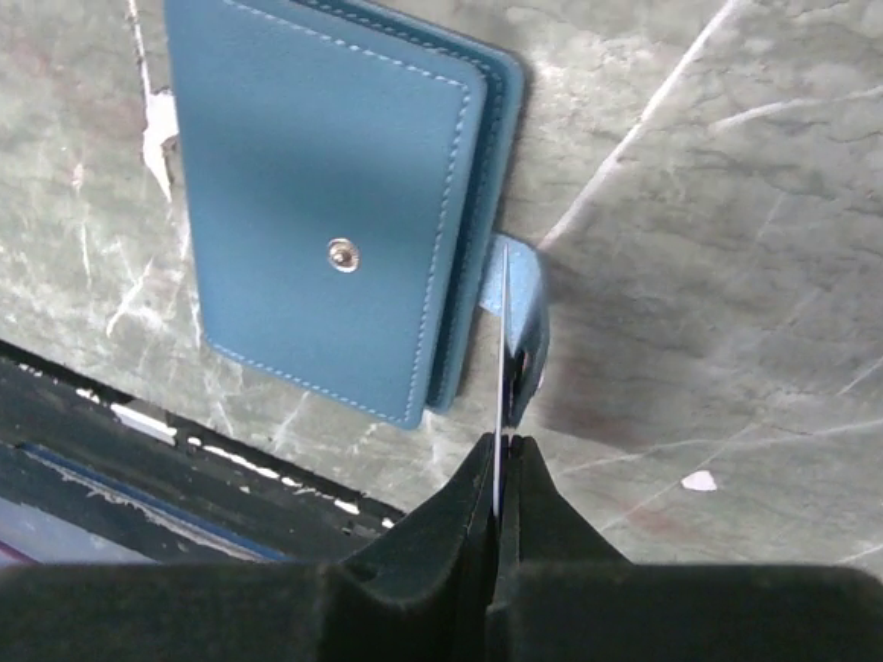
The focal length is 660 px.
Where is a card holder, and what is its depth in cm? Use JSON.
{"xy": [347, 107], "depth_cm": 13.6}
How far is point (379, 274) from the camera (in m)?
0.160
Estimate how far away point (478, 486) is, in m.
0.106
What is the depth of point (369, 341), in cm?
17.4
